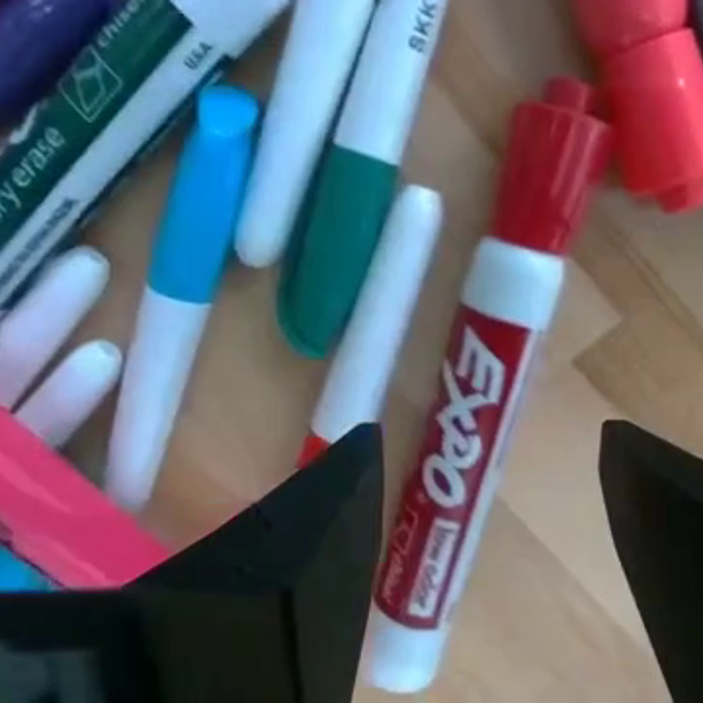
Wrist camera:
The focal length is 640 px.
Prompt: With zero at the image's left edge, would a horizontal ruler reading at the light blue marker at (x=180, y=293) exceed one at the red marker at (x=475, y=399)?
Response: no

Prompt: In the horizontal range covered by the red marker at (x=475, y=399) and the teal marker at (x=346, y=215), is the teal marker at (x=346, y=215) at the right or left end?
Response: left

Prompt: If each object's y is its pixel distance from the top edge of the image, which is farther from zero, the light blue marker at (x=180, y=293) or the red marker at (x=475, y=399)?
Response: the red marker

Prompt: Which way does the teal marker at (x=346, y=215) slide in the picture if it's pulled away from the light blue marker at (x=180, y=293), right or left?
Response: right

